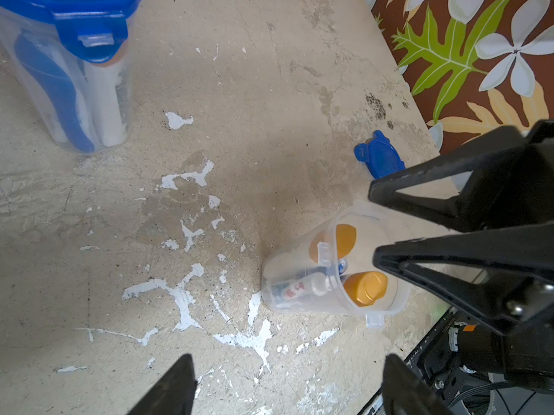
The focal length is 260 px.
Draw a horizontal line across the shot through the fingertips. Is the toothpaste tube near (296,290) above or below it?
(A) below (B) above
B
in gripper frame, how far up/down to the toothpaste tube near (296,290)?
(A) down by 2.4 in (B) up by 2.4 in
A
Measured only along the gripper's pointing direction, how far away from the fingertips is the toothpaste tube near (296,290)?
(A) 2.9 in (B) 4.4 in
B
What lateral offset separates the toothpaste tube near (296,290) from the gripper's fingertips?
Right by 0.2 in.
